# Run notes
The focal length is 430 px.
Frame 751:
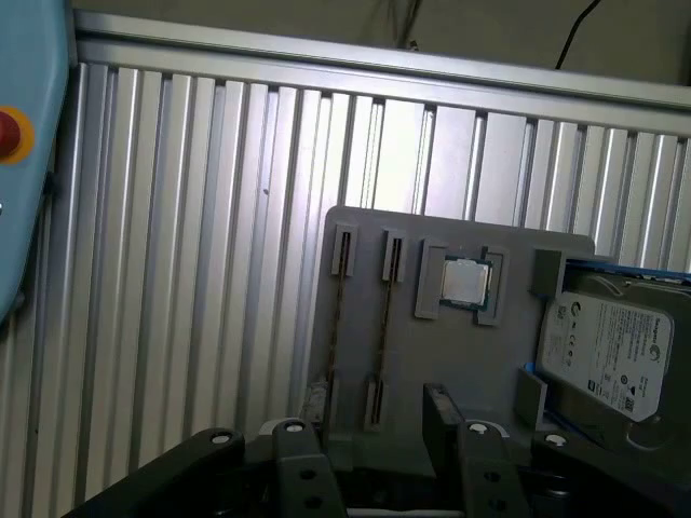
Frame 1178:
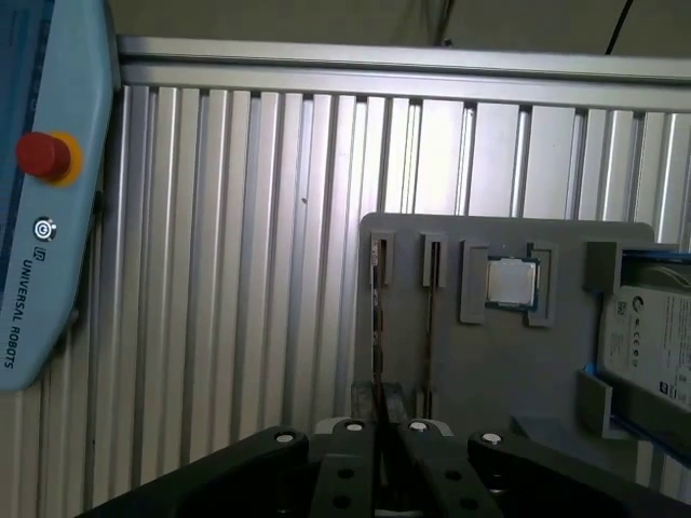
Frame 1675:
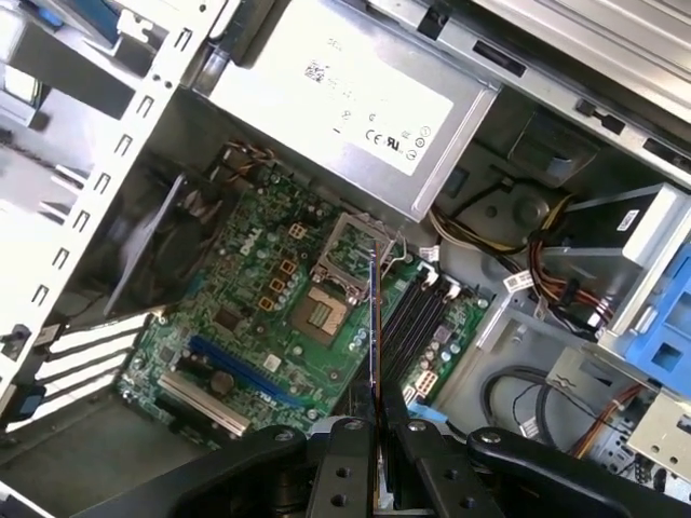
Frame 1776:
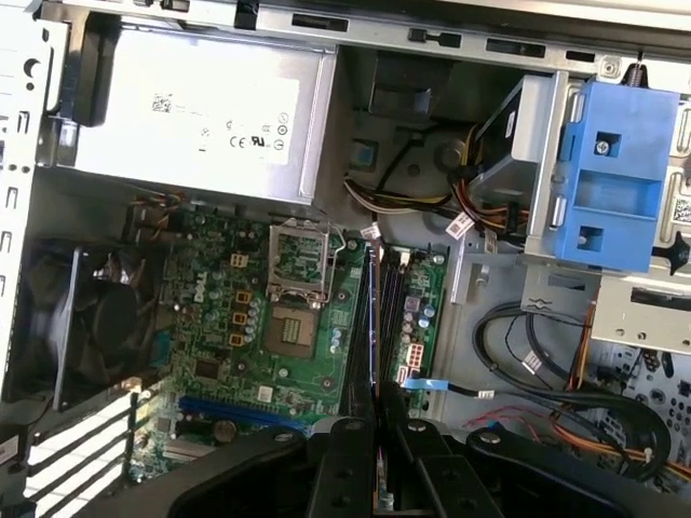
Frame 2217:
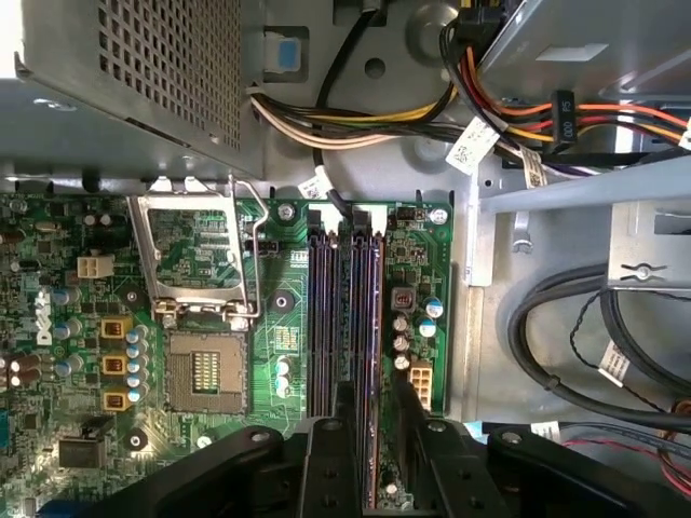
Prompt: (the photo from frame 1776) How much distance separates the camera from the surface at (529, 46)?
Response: 19.4 cm

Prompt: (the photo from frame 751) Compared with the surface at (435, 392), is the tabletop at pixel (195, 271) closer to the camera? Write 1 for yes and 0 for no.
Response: 0

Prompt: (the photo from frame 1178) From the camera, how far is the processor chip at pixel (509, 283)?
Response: 29.6 cm

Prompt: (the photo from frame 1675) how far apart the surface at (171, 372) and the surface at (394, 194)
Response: 26.7 cm

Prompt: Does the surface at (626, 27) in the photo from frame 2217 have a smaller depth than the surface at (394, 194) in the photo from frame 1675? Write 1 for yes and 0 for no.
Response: 1

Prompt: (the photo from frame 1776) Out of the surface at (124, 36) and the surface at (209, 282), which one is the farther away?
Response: the surface at (209, 282)

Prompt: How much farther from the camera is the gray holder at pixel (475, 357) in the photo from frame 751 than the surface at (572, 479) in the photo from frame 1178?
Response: 23.8 cm

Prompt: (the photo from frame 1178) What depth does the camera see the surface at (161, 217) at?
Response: 32.8 cm

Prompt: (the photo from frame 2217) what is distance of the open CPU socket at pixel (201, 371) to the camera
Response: 21.2 cm

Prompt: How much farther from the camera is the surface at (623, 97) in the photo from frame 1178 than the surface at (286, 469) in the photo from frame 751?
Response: 21.4 cm

